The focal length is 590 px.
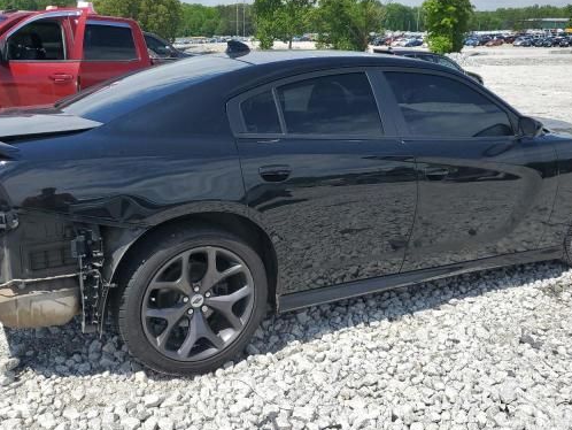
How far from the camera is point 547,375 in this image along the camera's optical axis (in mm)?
3184

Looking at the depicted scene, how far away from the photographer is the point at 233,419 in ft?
9.28

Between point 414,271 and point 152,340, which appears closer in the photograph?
point 152,340

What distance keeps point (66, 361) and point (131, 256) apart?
2.76 ft

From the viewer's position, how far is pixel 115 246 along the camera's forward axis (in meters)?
2.78

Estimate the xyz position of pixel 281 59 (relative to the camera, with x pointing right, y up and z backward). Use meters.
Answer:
(-0.02, 0.90, -3.42)

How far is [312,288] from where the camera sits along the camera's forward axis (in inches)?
134

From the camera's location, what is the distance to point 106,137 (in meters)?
2.82

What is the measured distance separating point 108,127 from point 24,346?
1408 mm

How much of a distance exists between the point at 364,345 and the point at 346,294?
12.2 inches

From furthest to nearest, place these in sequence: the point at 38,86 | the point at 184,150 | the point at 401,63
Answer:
the point at 38,86 > the point at 401,63 > the point at 184,150

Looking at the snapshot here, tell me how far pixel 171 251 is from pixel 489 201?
82.4 inches

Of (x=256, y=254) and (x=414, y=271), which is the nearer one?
(x=256, y=254)

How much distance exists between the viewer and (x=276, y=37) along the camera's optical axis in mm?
44133

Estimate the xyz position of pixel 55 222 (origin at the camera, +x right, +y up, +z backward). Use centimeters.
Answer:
(-103, -3, -267)

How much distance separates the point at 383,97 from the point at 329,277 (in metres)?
1.11

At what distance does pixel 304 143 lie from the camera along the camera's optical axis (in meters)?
3.18

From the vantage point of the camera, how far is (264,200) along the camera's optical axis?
304cm

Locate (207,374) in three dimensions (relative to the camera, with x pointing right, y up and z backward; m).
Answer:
(-0.42, -0.84, -3.17)

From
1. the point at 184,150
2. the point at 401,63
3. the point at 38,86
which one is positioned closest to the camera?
the point at 184,150

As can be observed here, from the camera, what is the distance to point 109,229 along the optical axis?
2.77 metres

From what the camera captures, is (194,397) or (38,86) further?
(38,86)

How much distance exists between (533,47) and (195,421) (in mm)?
77484
